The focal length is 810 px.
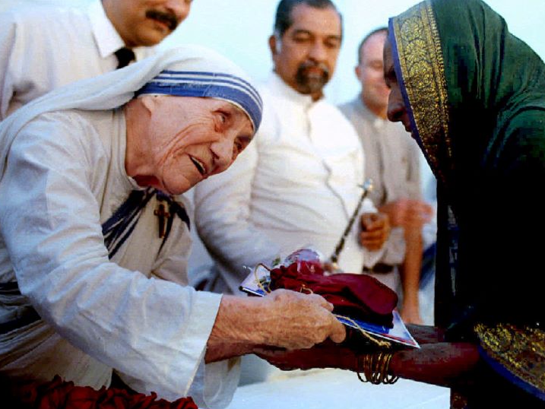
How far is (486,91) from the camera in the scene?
7.14ft

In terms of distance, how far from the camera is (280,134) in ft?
14.0

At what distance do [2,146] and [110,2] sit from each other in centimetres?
149

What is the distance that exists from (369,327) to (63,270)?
2.70 feet

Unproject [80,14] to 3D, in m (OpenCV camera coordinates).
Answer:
(-0.84, -0.83, 3.58)

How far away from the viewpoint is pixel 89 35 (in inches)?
139

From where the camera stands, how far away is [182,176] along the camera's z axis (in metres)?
2.51

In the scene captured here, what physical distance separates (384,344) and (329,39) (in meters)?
2.59

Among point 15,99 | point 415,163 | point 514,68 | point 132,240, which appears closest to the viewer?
point 514,68

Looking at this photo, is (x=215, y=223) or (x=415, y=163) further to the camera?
(x=415, y=163)

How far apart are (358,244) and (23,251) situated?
8.30 ft

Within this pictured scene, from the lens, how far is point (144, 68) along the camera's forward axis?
8.19ft

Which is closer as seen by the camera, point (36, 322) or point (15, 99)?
point (36, 322)

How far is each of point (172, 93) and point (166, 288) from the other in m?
0.70

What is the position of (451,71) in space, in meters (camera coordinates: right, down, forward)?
(0.49, -0.36, 2.19)

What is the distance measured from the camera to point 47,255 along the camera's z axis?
2.07m

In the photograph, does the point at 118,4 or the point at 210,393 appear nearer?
the point at 210,393

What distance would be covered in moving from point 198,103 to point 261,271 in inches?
22.4

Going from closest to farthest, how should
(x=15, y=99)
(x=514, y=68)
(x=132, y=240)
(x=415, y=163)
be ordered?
(x=514, y=68) < (x=132, y=240) < (x=15, y=99) < (x=415, y=163)

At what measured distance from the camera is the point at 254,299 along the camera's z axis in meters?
2.11

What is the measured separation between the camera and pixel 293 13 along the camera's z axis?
14.6 ft

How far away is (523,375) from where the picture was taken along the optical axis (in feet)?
6.60

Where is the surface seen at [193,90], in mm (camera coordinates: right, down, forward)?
(-242, -348, 2504)
